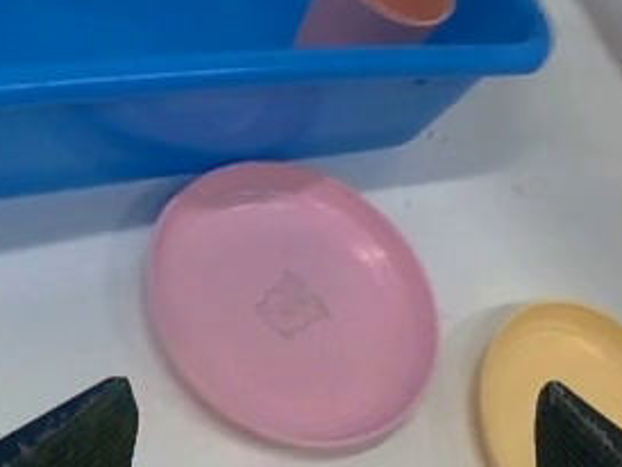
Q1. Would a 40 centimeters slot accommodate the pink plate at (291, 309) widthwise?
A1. Yes.

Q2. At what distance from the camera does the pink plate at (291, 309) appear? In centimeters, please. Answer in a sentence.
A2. The z-distance from the camera to the pink plate at (291, 309) is 57.6 centimeters.

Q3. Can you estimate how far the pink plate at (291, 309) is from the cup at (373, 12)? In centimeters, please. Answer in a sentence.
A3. The pink plate at (291, 309) lies at a distance from the cup at (373, 12) of about 19.5 centimeters.

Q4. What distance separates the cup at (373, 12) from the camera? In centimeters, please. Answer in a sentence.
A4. The cup at (373, 12) is at a depth of 56.0 centimeters.

